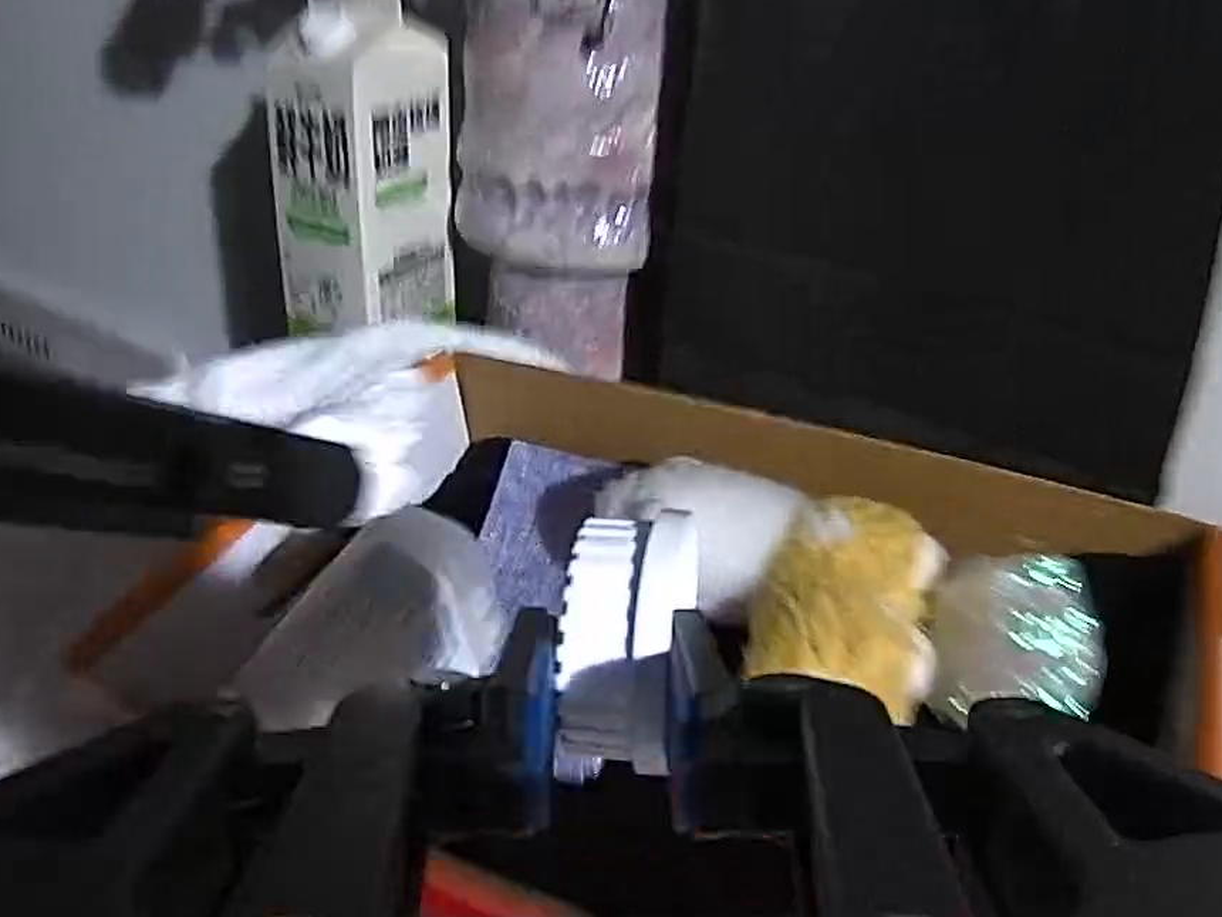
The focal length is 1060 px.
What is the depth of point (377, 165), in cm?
51.8
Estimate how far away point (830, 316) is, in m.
0.474
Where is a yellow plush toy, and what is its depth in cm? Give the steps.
Location: (853, 575)
Opposite edges: (765, 575), (922, 623)
Apparent span = √((922 - 765)² + (623 - 575)²) = 164 px
Actual span ≈ 5.2 cm
Depth = focal length × actual span / apparent span = 1060 × 5.2 / 164 = 33.6 cm
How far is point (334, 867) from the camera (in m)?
0.063
